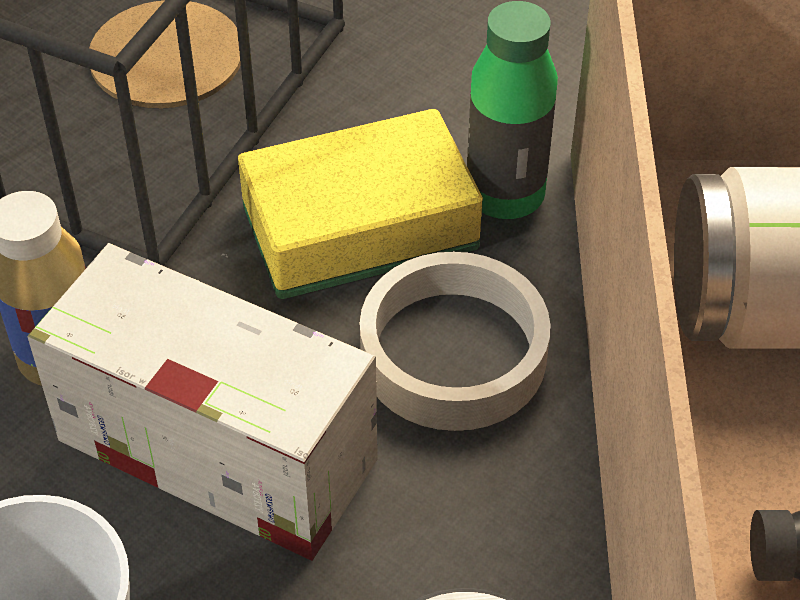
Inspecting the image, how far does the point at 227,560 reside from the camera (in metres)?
0.682

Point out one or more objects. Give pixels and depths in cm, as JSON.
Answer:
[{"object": "box", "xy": [209, 398], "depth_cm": 63.8}, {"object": "jar", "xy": [740, 257], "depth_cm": 69.5}]

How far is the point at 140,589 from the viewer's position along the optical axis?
26.48 inches

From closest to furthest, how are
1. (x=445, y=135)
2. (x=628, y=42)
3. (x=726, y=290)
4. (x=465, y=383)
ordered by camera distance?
(x=628, y=42), (x=726, y=290), (x=465, y=383), (x=445, y=135)

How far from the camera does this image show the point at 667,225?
31.72 inches

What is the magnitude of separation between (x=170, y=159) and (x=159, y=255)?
0.079 metres

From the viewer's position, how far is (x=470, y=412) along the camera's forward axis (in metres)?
0.716

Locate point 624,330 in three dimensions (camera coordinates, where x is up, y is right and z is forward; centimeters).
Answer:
(-1.3, 9.3, 63.7)

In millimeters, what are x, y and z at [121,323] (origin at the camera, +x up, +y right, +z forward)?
(-10, -120, 664)

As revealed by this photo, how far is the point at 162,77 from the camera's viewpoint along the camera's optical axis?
875 millimetres

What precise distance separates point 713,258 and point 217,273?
253 mm

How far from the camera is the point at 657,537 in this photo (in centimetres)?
55.3

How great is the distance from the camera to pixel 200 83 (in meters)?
0.872

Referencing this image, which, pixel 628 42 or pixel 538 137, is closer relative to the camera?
pixel 628 42

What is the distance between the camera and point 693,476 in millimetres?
509

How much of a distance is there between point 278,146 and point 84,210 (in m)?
0.112

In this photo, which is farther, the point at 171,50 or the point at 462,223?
the point at 171,50

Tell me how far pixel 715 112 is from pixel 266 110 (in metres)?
0.243
